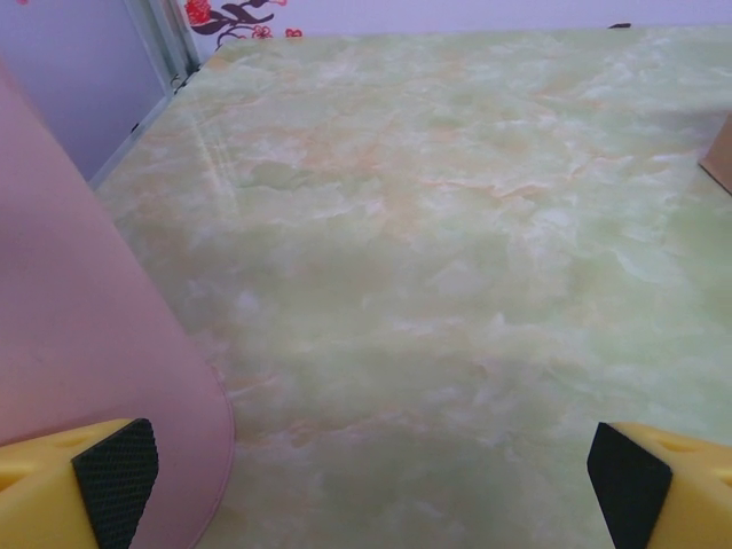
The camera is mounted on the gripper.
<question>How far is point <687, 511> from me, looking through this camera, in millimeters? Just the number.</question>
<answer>66</answer>
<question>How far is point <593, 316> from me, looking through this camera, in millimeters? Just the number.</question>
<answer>190</answer>
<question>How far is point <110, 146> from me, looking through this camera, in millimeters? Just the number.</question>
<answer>389</answer>
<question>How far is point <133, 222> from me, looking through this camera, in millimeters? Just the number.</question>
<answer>262</answer>
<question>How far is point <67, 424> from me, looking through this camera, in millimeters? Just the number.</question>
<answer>93</answer>
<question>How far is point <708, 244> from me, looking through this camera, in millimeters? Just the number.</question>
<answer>210</answer>
